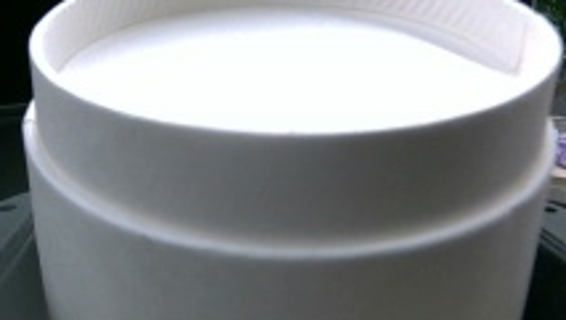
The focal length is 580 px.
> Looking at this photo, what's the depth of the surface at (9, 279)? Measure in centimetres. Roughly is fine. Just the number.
7
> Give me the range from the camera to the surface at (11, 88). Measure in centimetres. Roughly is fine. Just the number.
115
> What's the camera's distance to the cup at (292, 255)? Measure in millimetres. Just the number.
54
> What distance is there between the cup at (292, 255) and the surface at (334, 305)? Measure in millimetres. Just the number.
7
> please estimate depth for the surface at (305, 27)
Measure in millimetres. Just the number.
94
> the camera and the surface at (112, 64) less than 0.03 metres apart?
nope
